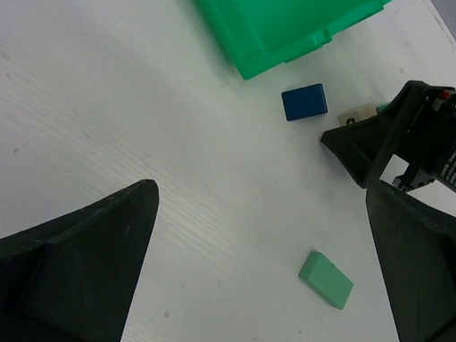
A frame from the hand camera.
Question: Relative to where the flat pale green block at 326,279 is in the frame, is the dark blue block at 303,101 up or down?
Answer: Up.

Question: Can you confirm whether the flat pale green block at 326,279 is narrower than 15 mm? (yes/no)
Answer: No.

